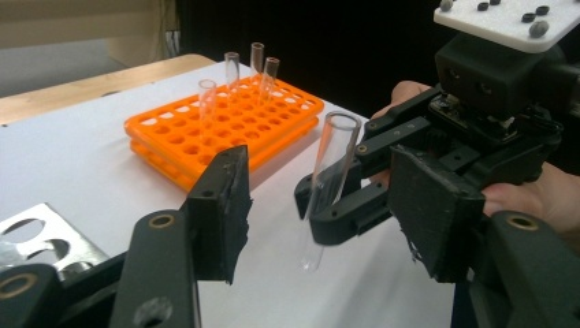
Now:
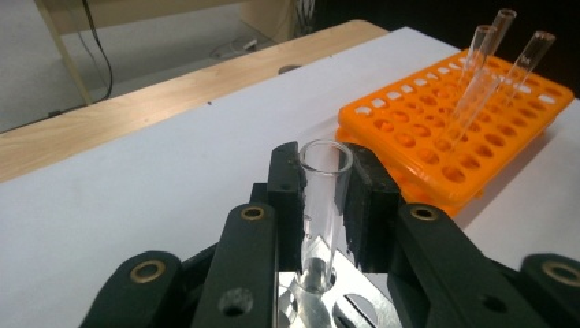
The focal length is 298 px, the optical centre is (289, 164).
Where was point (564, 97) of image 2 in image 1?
[316, 105]
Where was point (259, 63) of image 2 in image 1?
[81, 90]
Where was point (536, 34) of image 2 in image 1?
[267, 59]
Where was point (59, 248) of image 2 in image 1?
out of view
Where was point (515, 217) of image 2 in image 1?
[276, 192]
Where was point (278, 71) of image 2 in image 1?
[98, 97]
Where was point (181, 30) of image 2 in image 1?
[32, 66]
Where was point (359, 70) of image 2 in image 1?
[176, 93]
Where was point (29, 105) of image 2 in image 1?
out of view
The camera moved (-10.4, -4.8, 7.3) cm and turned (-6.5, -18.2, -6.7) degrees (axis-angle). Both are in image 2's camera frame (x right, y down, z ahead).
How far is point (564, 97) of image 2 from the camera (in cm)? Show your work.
In image 1: (316, 105)
Lens distortion: small
Corrected for the turn = (316, 105) rotated by (6.5, 18.2, 6.7) degrees = (430, 72)
Shift in x = 430 - 564 = -134 px
Pixels from centre = 430 - 289 = 141 px
Depth = (focal length * move right - pixels from centre * move ahead) / shift = (298 * (-10.4) - 141 * 7.3) / (-134) = (-3099.2 - 1029.3) / (-134) = -4128.5 / (-134) = 30.8 cm
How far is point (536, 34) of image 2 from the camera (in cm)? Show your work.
In image 1: (267, 59)
Lens distortion: small
Corrected for the turn = (267, 59) rotated by (6.5, 18.2, 6.7) degrees = (380, 18)
Shift in x = 380 - 536 = -156 px
Pixels from centre = 380 - 289 = 91 px
Depth = (focal length * move right - pixels from centre * move ahead) / shift = (298 * (-10.4) - 91 * 7.3) / (-156) = (-3099.2 - 664.3) / (-156) = -3763.5 / (-156) = 24.1 cm
